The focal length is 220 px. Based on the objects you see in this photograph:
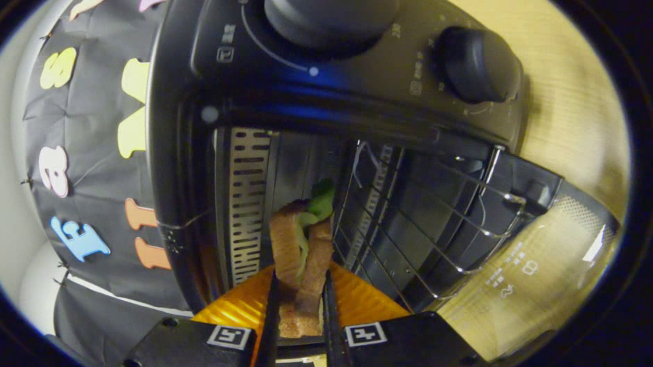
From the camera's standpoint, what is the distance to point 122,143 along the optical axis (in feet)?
1.418

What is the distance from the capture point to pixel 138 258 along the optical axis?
1.787 ft

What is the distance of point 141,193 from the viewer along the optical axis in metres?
0.501

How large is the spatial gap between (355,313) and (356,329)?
19 millimetres

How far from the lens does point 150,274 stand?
1.878 feet

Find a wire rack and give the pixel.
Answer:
(413, 214)

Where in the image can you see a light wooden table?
[566, 82]

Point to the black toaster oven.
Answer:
(183, 131)

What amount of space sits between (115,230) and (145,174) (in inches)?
11.93

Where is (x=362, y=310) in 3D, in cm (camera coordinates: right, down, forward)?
(1.8, 6.5, 8.4)

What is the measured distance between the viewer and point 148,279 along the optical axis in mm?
573

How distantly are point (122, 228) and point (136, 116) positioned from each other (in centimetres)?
43.5

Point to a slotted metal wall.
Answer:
(248, 200)

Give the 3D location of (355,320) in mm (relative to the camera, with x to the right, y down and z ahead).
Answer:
(14, 67, 77)

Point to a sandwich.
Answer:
(302, 249)

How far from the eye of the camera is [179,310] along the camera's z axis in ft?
2.115

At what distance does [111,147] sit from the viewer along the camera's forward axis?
1.390 feet

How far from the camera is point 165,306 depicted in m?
0.619
